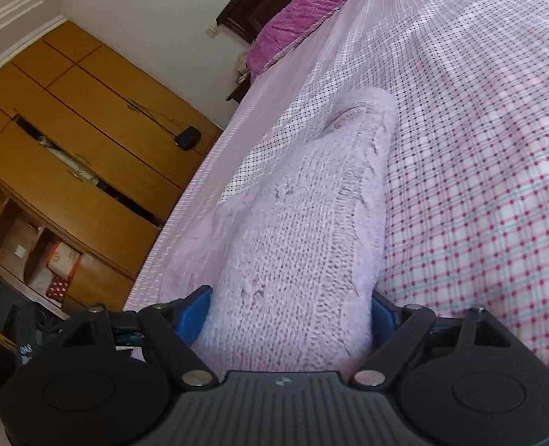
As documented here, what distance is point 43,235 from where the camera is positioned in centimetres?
168.8

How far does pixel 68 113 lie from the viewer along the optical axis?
69.70 inches

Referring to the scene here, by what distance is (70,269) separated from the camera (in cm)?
175.9

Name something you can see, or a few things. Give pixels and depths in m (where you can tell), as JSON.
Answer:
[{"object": "lilac knitted garment", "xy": [304, 232]}, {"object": "magenta cover", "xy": [292, 13], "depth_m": 1.155}, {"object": "wooden wardrobe", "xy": [82, 142], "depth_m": 1.816}, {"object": "bed", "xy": [499, 173], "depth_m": 0.110}]

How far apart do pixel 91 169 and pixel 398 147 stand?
2.218 m

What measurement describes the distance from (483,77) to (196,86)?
2.691 metres

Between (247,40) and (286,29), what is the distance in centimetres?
86.7

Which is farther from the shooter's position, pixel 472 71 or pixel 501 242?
pixel 472 71

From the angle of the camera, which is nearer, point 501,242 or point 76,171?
point 501,242

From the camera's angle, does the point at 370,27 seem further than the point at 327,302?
Yes

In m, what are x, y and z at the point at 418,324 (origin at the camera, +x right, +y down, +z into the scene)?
(0.043, 0.031, 0.076)

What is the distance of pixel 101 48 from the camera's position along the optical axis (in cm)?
206.5

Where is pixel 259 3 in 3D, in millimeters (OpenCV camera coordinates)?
(-123, -1521, 1605)

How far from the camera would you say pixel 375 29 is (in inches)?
16.24

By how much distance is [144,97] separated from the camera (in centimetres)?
228.1

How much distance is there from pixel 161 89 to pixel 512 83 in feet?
9.401

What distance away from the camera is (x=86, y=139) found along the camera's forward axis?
1.850 meters

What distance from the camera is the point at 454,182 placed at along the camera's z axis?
0.440 feet
